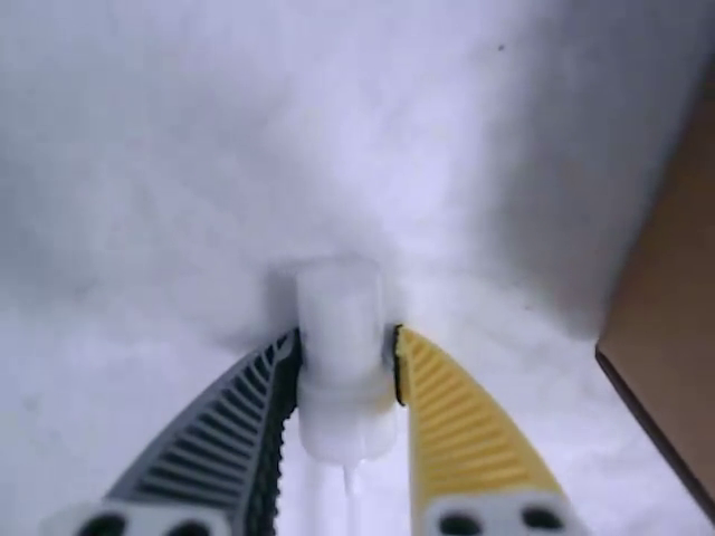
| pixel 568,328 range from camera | 126 mm |
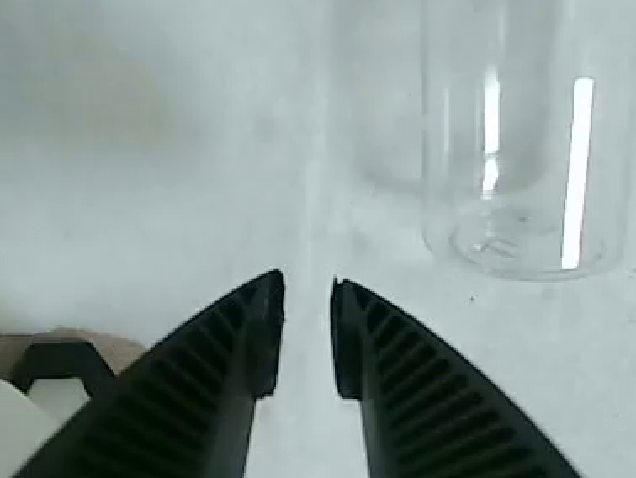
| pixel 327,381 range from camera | 186 mm |
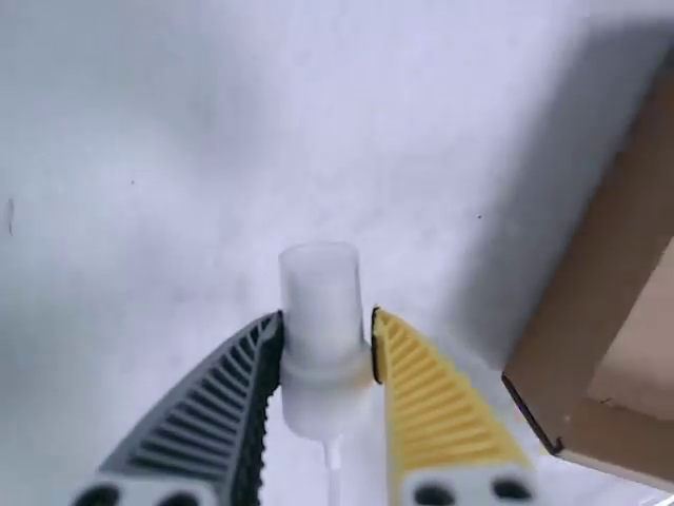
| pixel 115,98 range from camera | 165 mm |
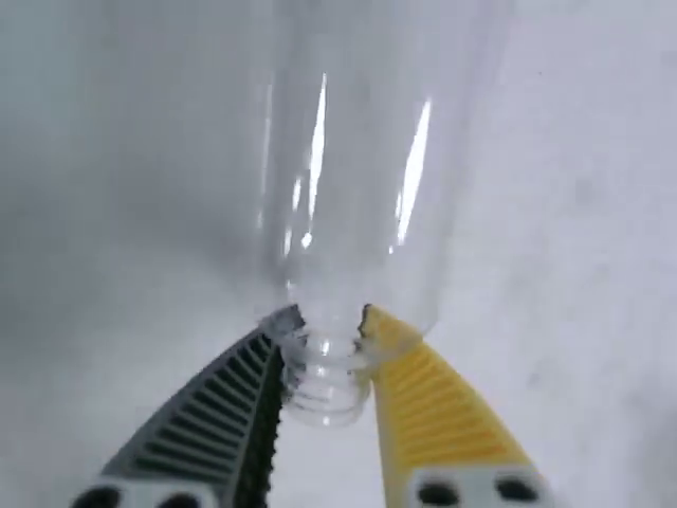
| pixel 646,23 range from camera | 142 mm |
